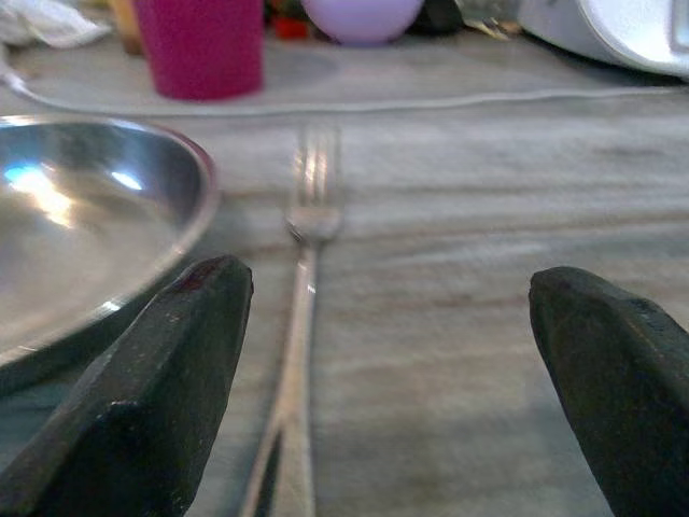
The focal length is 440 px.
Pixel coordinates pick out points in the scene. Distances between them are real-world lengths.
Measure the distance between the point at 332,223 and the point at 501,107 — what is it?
19.3 cm

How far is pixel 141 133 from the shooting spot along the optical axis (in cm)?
19.0

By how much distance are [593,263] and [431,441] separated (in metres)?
0.107

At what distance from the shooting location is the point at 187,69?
0.299 metres

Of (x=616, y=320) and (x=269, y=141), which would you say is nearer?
(x=616, y=320)

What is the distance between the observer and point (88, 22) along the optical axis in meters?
0.441

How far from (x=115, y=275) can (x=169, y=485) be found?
113 mm

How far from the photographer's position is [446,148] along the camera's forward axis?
0.253 metres

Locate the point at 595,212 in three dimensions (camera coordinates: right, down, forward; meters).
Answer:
(0.117, -0.019, 0.203)

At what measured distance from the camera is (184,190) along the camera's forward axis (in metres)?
0.175

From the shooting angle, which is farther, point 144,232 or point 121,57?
point 121,57

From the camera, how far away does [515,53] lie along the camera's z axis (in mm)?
431

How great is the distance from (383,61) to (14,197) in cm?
31.2

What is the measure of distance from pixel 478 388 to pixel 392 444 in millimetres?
32

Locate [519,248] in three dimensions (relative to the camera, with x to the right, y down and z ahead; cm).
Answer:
(7.2, -0.2, 18.0)

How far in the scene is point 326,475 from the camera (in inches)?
4.15

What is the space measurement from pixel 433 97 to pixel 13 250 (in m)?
0.272

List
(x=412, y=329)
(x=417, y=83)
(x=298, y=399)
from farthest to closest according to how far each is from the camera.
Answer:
(x=417, y=83), (x=412, y=329), (x=298, y=399)

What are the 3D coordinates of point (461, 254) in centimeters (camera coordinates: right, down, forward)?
(4.7, 0.0, 17.5)

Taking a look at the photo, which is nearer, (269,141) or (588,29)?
(269,141)

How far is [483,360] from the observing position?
5.29 inches

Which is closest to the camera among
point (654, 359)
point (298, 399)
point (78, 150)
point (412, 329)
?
point (654, 359)

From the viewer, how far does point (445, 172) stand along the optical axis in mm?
229
